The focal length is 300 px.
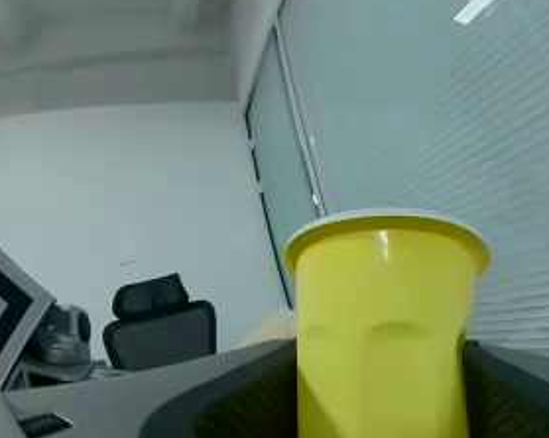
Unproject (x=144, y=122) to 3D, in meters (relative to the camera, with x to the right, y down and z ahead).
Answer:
(-0.934, -0.642, 2.103)

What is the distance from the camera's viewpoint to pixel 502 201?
0.428 meters

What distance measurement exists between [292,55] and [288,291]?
1.356 m

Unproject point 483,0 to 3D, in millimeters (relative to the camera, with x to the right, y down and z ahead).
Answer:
(356, -418, 370)

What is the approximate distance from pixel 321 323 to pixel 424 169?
64.2 cm

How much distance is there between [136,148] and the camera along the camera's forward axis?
2.042 m

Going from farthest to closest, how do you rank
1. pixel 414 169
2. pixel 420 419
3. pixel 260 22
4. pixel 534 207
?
pixel 260 22, pixel 414 169, pixel 534 207, pixel 420 419

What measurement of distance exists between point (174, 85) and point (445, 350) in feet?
8.514

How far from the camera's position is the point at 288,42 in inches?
50.74

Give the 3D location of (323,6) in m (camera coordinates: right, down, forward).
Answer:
(0.128, -0.779, 0.940)

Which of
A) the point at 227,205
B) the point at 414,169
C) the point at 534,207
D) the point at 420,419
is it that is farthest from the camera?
the point at 227,205

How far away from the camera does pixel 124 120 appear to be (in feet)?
6.825

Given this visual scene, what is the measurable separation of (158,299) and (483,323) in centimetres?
128.7

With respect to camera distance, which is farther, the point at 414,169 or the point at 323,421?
the point at 414,169

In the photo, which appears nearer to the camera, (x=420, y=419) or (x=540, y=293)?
(x=420, y=419)

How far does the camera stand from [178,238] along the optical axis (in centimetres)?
193.8

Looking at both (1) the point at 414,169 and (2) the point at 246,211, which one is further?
(2) the point at 246,211

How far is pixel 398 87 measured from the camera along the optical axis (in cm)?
64.8

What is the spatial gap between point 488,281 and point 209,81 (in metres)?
2.440

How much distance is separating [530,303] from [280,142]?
1.342 m

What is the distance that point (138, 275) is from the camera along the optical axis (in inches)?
72.34

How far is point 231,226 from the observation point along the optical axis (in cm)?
201.6

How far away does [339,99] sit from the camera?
3.038 feet
